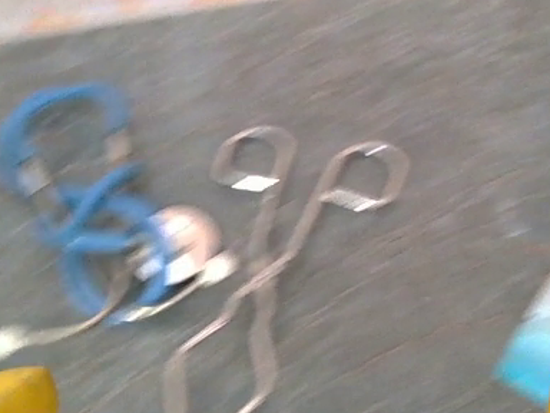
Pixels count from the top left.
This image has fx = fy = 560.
As for the spot at pixel (510,12) and the spot at pixel (69,214), the farther away is the spot at pixel (510,12).
In this photo, of the spot at pixel (165,20) and the spot at pixel (416,221), the one closer to the camera is the spot at pixel (416,221).
The actual distance between the spot at pixel (290,190) and the spot at pixel (510,12) is close to 22.0 cm.
The z-distance from the camera to the spot at pixel (290,190) is 31.5 cm.
The camera depth at the spot at pixel (201,336) is 26.8 cm.
